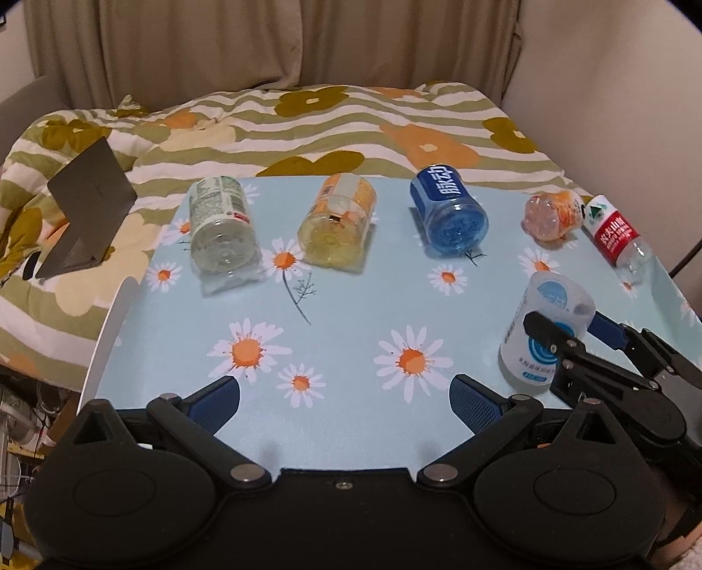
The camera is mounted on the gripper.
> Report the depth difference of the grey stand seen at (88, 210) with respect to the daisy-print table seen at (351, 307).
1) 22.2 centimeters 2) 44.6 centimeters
1
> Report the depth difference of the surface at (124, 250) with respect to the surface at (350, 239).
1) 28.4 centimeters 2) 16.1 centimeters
1
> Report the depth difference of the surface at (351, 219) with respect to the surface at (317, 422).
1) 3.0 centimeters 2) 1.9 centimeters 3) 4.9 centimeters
3
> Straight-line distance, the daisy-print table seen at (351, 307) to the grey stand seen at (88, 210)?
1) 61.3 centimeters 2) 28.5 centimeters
1
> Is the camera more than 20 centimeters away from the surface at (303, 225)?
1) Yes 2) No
1
